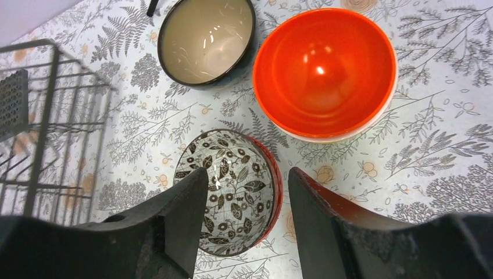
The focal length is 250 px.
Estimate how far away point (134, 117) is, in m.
0.381
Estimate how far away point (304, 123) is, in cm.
21.9
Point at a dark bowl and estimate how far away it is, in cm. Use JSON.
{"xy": [206, 38], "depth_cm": 31.9}
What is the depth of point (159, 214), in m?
0.080
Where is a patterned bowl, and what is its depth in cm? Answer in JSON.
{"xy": [232, 191], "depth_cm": 28.3}
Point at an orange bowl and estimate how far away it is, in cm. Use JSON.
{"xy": [325, 70], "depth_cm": 22.9}
